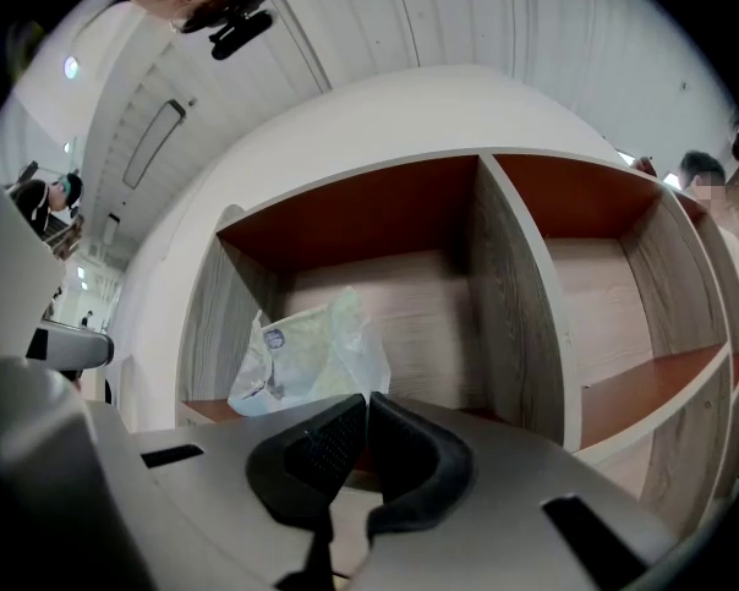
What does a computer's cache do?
A cache keeps recently or often used data somewhere quick to reach, so the computer can get it again faster.

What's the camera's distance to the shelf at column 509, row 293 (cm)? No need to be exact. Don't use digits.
twelve centimetres

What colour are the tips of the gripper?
The gripper's tips are black.

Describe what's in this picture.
A wide-angle view past a gripper's dark jaws shows a shelf unit with open compartments, one holding a crumpled plastic package, with a few people around the edges of a bright room.

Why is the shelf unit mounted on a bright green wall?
The wall around the shelf unit is actually white, not green.

